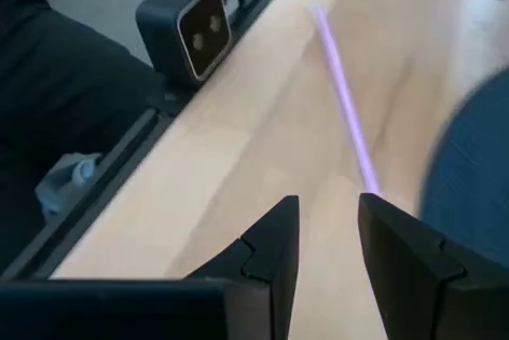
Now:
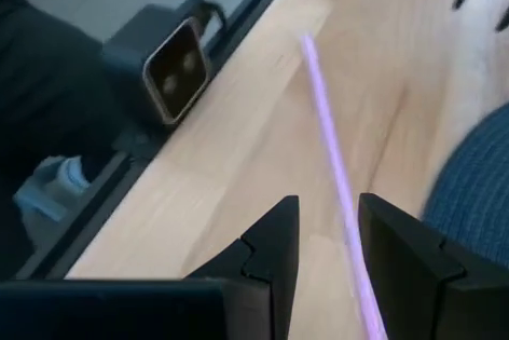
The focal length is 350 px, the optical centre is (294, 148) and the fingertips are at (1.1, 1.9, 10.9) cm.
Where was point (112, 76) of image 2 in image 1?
[148, 31]
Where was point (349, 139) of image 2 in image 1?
[361, 99]
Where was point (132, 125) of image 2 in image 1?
[160, 85]
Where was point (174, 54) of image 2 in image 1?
[202, 14]
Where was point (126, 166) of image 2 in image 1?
[155, 120]
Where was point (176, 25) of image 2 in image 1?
out of view
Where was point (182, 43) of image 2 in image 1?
[209, 5]
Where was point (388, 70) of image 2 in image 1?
[395, 41]
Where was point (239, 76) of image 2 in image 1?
[258, 44]
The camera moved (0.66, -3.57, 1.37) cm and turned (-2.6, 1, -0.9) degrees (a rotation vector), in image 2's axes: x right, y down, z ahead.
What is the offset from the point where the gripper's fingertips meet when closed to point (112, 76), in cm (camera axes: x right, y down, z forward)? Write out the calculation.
Same point in image 1: (148, 31)
Lens distortion: small
With the camera's turn undone = (148, 31) rotated by (2.6, -1, 0.9) degrees = (140, 10)
Shift in y = 10 - 76 = -66 px
Pixels from centre = 10 - 148 = -138 px
Depth = (focal length × move down - pixels from centre × move ahead) / shift = (350 × (-3.57) - (-138) × 1.37) / (-66) = (-1249.5 - (-189.06)) / (-66) = -1060.44 / (-66) = 16.1 cm
Right of the camera = (x - centre x) × depth / focal length = (112 - 294) × 16.1 / 350 = -8.4 cm
Down from the camera = (y - centre y) × depth / focal length = (76 - 148) × 16.1 / 350 = -3.3 cm
Offset = (right, down, depth) - fingertips = (-8.4, -3.3, 16.1) - (1.1, 1.9, 10.9) = (-9.5, -5.2, 5.2) cm
Between the fingers? no
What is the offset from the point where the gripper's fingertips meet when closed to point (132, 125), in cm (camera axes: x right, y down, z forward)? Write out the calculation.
Same point in image 1: (160, 85)
Lens distortion: small
With the camera's turn undone = (160, 85) rotated by (2.6, -1, 0.9) degrees = (153, 66)
Shift in y = 66 - 125 = -59 px
Pixels from centre = 66 - 148 = -82 px
Depth = (focal length × move down - pixels from centre × move ahead) / shift = (350 × (-3.57) - (-82) × 1.37) / (-59) = (-1249.5 - (-112.34)) / (-59) = -1137.16 / (-59) = 19.3 cm
Right of the camera = (x - centre x) × depth / focal length = (132 - 294) × 19.3 / 350 = -8.9 cm
Down from the camera = (y - centre y) × depth / focal length = (125 - 148) × 19.3 / 350 = -1.3 cm
Offset = (right, down, depth) - fingertips = (-8.9, -1.3, 19.3) - (1.1, 1.9, 10.9) = (-10.0, -3.2, 8.4) cm
Between the fingers? no
